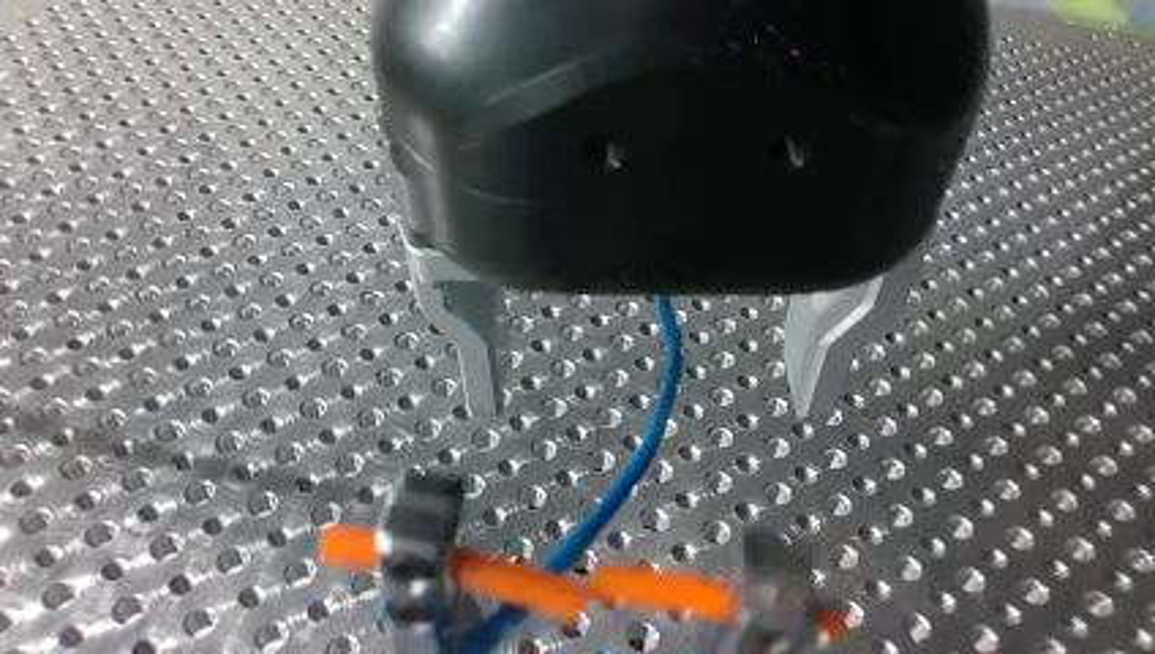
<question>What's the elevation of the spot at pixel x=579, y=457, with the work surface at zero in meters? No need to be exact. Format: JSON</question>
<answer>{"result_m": 0.00}</answer>
